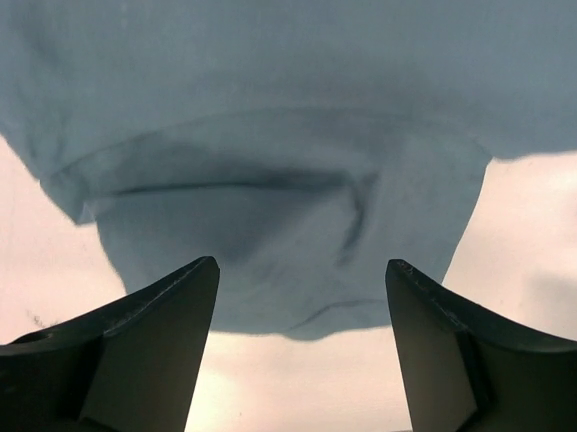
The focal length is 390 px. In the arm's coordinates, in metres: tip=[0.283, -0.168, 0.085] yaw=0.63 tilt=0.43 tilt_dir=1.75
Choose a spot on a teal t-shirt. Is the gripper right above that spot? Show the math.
Teal t-shirt: pixel (300, 96)
Going straight down, the gripper lands at: (281, 196)
Error right in the image ≈ 0.010 m
Error up in the image ≈ 0.051 m
Image right, in the arm's axes = (cos(yaw), sin(yaw)) = (cos(0.63), sin(0.63)) = (0.808, 0.589)
Image up, in the arm's axes = (-sin(yaw), cos(yaw)) = (-0.589, 0.808)
Move = error right × image right + error up × image up = 0.010 × (0.808, 0.589) + 0.051 × (-0.589, 0.808) = (-0.022, 0.047) m
Goal = tip + move = (0.283, -0.168) + (-0.022, 0.047) = (0.261, -0.121) m
Distance to move = √((-0.022)² + 0.047²) = 0.052 m
Lined up (within 0.02 m)? 0.052 ≥ 0.02, so no
